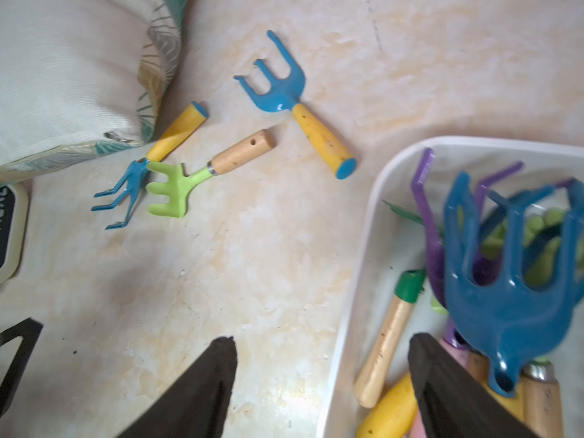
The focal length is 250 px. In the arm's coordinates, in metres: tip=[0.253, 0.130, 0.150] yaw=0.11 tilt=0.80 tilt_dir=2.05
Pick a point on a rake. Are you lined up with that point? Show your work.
Rake: at (513, 303)
Where the gripper would land, going straight down: (373, 319)
Error right in the image ≈ 0.086 m
Error up in the image ≈ 0.018 m
Image right, in the arm's axes = (cos(yaw), sin(yaw)) = (cos(0.11), sin(0.11)) = (0.994, 0.110)
Image up, in the arm's axes = (-sin(yaw), cos(yaw)) = (-0.110, 0.994)
Move = error right × image right + error up × image up = 0.086 × (0.994, 0.110) + 0.018 × (-0.110, 0.994) = (0.084, 0.027) m
New position = tip + move = (0.253, 0.130) + (0.084, 0.027) = (0.337, 0.157) m
Length of the move = √(0.084² + 0.027²) = 0.088 m
Lined up (within 0.02 m)? 0.088 ≥ 0.02, so no
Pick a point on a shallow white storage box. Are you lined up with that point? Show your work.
Shallow white storage box: at (395, 167)
Where the gripper would land, going straight down: (373, 319)
Error right in the image ≈ 0.030 m
Error up in the image ≈ 0.105 m
Image right, in the arm's axes = (cos(yaw), sin(yaw)) = (cos(0.11), sin(0.11)) = (0.994, 0.110)
Image up, in the arm's axes = (-sin(yaw), cos(yaw)) = (-0.110, 0.994)
Move = error right × image right + error up × image up = 0.030 × (0.994, 0.110) + 0.105 × (-0.110, 0.994) = (0.018, 0.108) m
New position = tip + move = (0.253, 0.130) + (0.018, 0.108) = (0.271, 0.238) m
Length of the move = √(0.018² + 0.108²) = 0.109 m
Lined up (within 0.02 m)? 0.109 ≥ 0.02, so no
